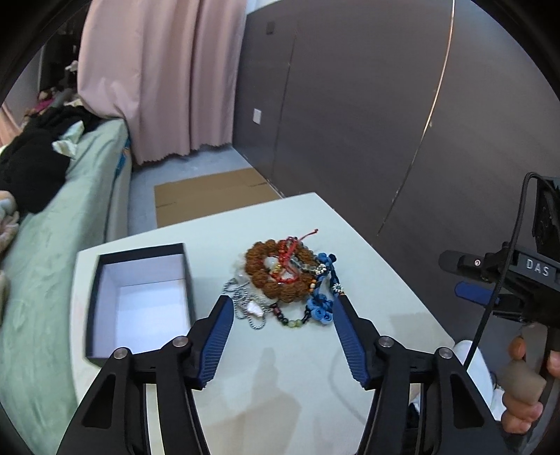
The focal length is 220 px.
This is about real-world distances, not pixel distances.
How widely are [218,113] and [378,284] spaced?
151.3 centimetres

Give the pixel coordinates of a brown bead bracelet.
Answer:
(276, 273)

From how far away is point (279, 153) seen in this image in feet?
3.497

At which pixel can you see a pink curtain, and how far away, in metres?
[157,80], 0.838 metres

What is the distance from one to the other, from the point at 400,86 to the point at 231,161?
4.018ft

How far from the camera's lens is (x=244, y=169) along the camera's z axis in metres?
1.351

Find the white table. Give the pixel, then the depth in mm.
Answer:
[280, 367], 180 mm

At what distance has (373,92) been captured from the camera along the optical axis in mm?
508

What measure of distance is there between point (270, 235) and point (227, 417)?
0.235 metres

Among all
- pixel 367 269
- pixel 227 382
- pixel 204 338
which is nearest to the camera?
pixel 204 338

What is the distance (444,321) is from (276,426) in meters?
0.630

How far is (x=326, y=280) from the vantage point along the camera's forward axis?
0.261 meters

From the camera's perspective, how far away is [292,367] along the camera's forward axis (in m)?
0.181

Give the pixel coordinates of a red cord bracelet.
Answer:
[288, 257]

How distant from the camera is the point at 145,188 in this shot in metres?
1.073

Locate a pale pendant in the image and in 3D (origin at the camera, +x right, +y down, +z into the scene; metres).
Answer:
(250, 309), at (-0.033, 0.070, 0.217)

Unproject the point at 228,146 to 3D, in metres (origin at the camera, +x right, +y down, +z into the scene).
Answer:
(-0.434, -0.796, 1.605)

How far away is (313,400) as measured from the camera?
157 millimetres

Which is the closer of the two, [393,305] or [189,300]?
[189,300]

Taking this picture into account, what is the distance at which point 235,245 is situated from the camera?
284 millimetres

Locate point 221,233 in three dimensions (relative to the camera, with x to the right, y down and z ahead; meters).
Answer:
(-0.085, -0.013, 0.294)

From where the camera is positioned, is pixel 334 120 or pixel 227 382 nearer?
pixel 227 382
